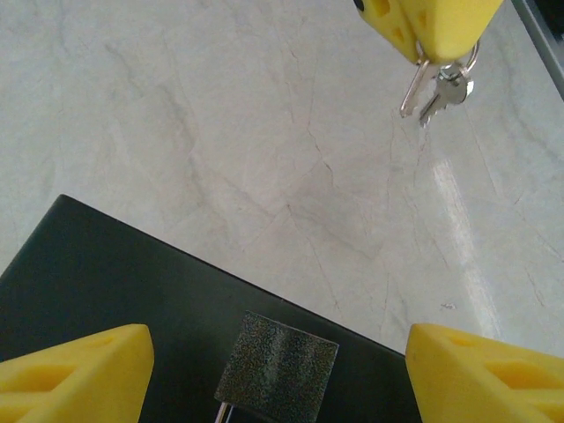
* **distance camera to the box seen at 106,282:** 5.1 inches
* **viewer distance to the padlock seen at 278,370:** 4.0 inches
* **the point at 22,352/the point at 442,359 closer to camera:** The point at 442,359
* **larger camera distance the point at 529,274 or the point at 323,325:** The point at 529,274
* **depth to the point at 241,322:** 4.7 inches
* **measured distance the padlock seen at 278,370 to the box seen at 106,282:** 2.9 inches
